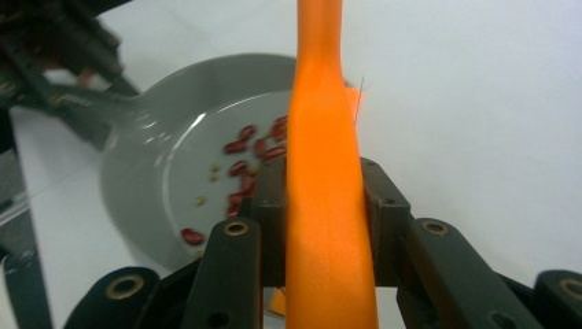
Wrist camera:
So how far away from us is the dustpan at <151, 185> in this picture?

around 21.6 cm

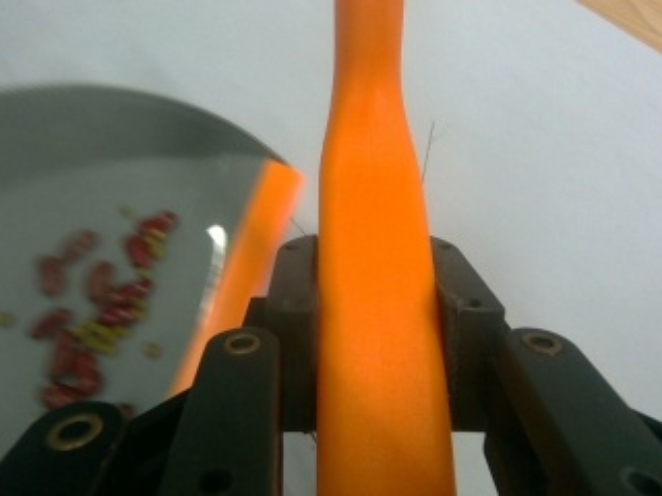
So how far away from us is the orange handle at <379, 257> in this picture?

around 9.0 cm

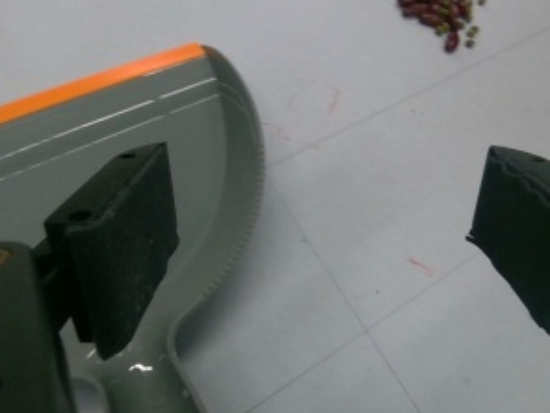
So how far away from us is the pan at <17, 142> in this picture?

around 20.5 cm

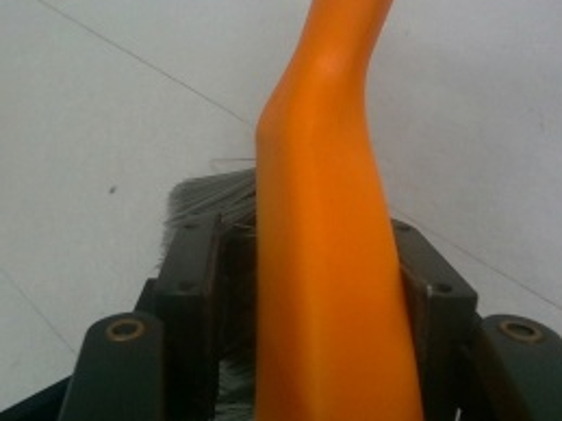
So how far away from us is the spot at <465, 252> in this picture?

around 13.2 cm

